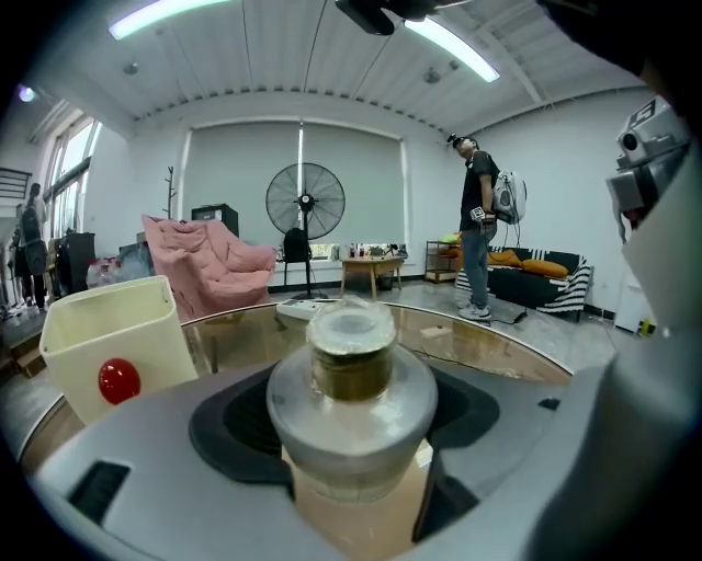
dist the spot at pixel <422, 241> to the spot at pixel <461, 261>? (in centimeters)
About 82.0 centimeters.
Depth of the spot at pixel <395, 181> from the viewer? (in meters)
About 2.652 meters.
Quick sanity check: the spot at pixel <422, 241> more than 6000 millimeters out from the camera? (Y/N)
N.
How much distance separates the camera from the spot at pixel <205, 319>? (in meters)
About 0.273 meters.
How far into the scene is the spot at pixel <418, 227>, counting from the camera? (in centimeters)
About 279.1 centimeters.
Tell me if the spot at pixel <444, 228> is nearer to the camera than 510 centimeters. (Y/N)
Y.
